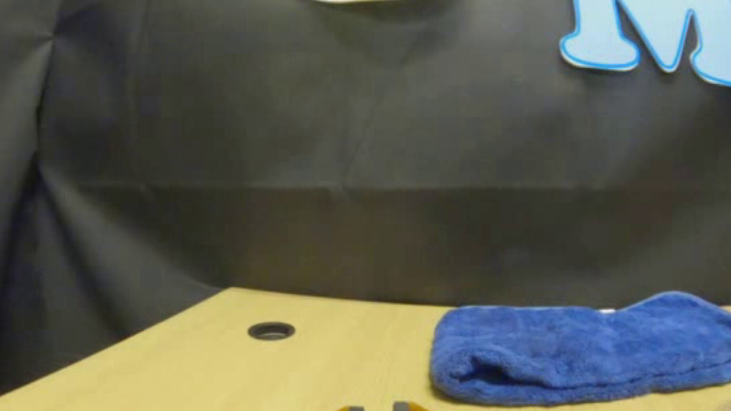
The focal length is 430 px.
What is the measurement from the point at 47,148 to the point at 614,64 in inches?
37.82

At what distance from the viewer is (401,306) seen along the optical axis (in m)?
0.601

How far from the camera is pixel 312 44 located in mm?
586

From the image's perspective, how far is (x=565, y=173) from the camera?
0.549 m

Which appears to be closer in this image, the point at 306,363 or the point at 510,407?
the point at 510,407

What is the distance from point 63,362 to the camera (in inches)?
25.35

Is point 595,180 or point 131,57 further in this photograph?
point 131,57

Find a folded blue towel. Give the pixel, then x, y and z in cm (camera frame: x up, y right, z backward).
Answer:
(594, 349), at (-15.6, 22.2, -34.9)

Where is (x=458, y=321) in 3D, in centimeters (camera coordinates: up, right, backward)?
(-15.1, 10.7, -46.6)

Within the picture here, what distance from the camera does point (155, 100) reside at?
612 millimetres

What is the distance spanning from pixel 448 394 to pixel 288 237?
381 millimetres

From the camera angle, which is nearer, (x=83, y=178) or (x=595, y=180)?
(x=595, y=180)

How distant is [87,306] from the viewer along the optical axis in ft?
2.154

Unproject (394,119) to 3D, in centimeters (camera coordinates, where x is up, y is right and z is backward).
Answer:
(13.9, 4.1, -58.8)

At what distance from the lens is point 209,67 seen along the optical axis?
59.9 cm

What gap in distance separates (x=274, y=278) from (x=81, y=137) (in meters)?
0.447

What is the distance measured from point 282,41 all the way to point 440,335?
50.8 centimetres

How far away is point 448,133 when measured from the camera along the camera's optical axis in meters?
0.577
